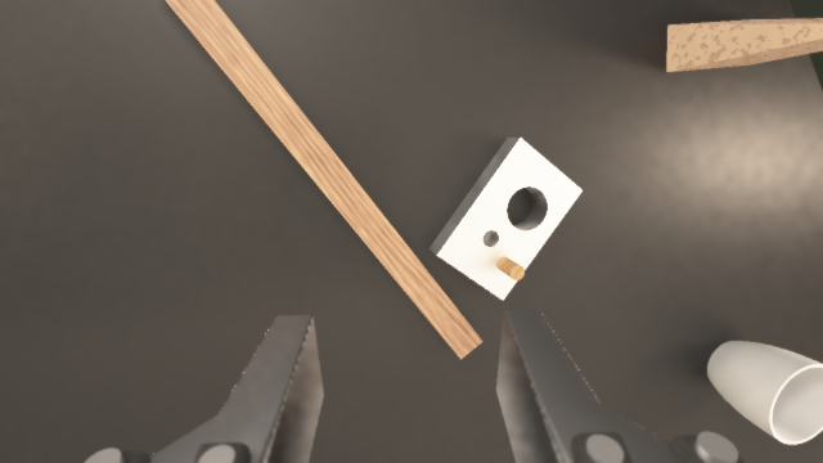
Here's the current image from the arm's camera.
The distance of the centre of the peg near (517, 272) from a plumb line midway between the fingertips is 90 mm.
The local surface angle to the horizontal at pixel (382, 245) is 0°.
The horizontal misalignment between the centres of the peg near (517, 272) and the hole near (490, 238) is 18 mm.
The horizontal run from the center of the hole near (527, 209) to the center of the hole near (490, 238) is 28 mm.
